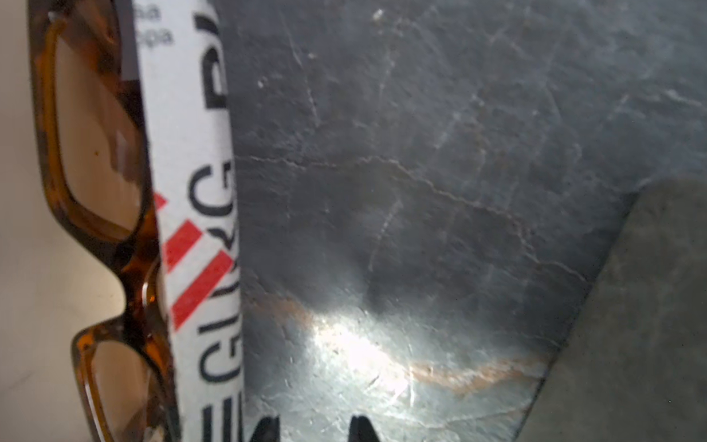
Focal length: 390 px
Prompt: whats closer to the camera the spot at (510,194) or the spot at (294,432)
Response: spot at (510,194)

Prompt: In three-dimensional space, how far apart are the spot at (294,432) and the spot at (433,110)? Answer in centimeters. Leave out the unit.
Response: 10.7

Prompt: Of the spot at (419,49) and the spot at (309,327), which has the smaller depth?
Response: spot at (419,49)

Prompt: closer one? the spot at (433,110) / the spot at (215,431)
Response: spot at (215,431)

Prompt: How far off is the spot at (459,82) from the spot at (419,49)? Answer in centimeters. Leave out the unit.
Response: 1.2

